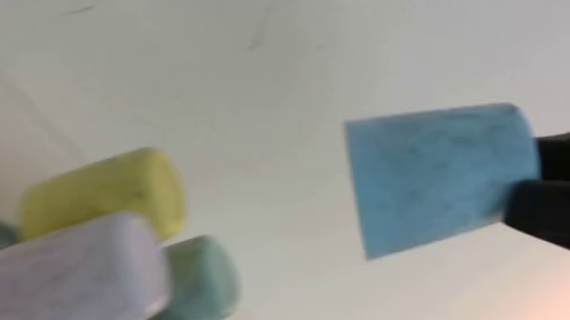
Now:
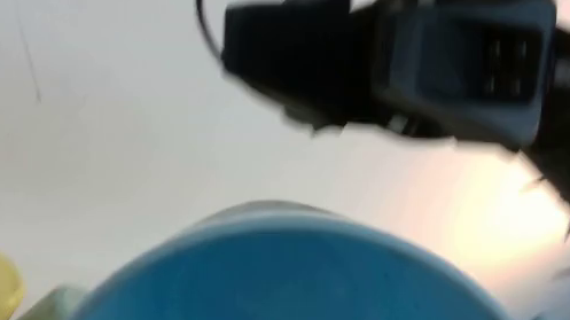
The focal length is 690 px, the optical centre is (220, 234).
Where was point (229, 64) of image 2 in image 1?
moved
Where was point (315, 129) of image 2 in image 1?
moved
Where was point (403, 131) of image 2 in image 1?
moved
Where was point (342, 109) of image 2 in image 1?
moved
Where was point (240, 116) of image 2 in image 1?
hidden
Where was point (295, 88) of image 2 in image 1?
moved
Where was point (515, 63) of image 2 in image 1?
out of view
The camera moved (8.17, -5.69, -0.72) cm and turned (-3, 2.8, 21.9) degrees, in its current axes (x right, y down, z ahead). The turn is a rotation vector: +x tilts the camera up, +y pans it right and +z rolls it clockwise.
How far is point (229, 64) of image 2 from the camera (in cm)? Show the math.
In image 1: it moved, so can't triangulate
Depth by eye ≈ 21.6 cm
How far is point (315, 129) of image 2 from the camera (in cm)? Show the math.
In image 1: it moved, so can't triangulate
Depth by eye ≈ 26.9 cm
